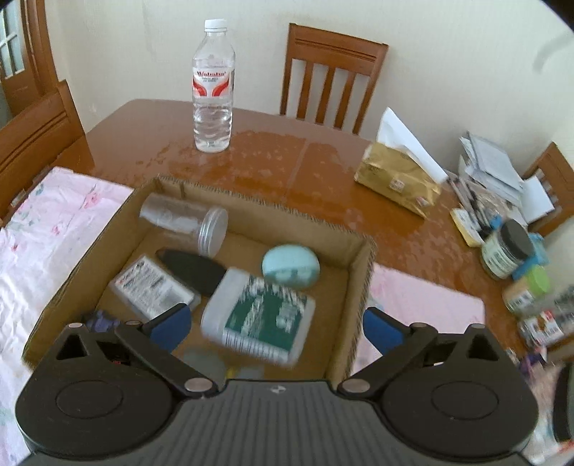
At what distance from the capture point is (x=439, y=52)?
678mm

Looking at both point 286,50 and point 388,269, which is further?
point 286,50

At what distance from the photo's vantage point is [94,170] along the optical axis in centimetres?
37.0

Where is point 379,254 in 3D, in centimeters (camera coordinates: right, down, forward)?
(12.9, 1.0, 32.7)

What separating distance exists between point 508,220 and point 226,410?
0.441 meters

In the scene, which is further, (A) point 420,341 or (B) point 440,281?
(B) point 440,281

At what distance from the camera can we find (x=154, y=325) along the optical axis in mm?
94

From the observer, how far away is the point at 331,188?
38.9cm

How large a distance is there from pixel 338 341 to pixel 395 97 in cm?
106.4

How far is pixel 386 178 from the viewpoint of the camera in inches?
14.30

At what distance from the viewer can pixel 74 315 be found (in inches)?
7.68

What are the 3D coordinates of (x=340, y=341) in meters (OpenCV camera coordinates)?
(0.054, 0.083, 0.218)

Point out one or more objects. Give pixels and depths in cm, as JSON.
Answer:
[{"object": "white medical bottle", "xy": [258, 315], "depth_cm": 20.3}]

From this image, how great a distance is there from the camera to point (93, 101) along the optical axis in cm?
124.6

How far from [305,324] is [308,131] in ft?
1.290

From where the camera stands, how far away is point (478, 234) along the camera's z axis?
1.178 ft

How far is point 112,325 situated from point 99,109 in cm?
179.3

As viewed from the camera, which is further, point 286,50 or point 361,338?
point 286,50
